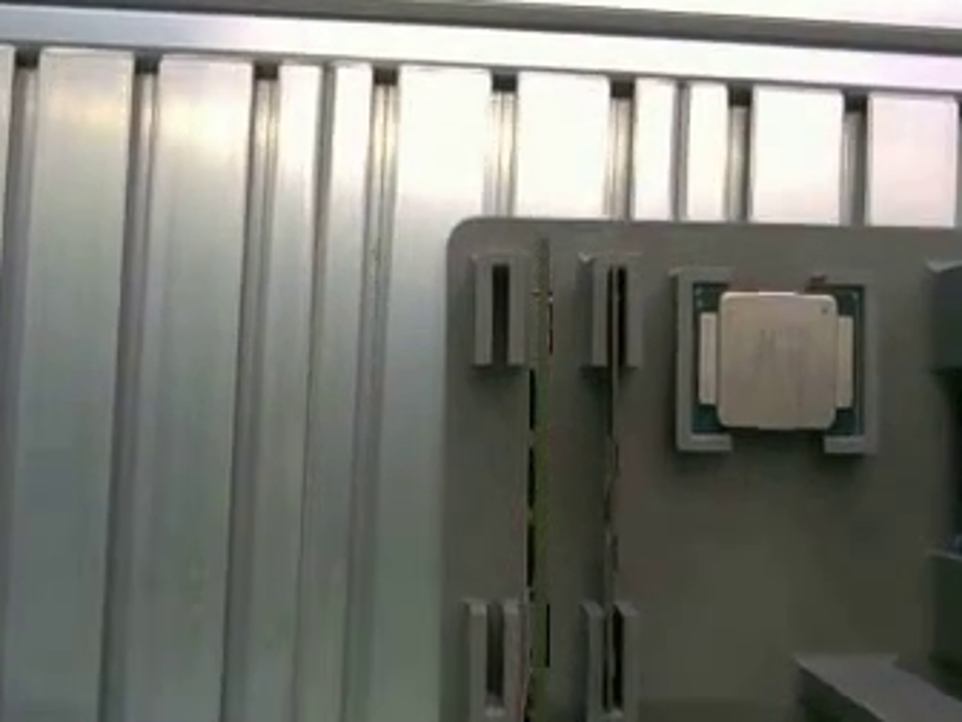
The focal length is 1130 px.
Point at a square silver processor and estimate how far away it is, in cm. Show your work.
Position in the image: (780, 376)
Opposite edges: (781, 293), (781, 428)
Span in pixels = 428 - 293 = 135 px
Physical span ~ 4.3 cm
Distance = focal length * physical span / span in pixels = 1130 * 4.3 / 135 = 36.0 cm
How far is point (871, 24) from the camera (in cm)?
38.3
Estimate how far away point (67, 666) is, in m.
0.365
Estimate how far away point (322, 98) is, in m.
0.377
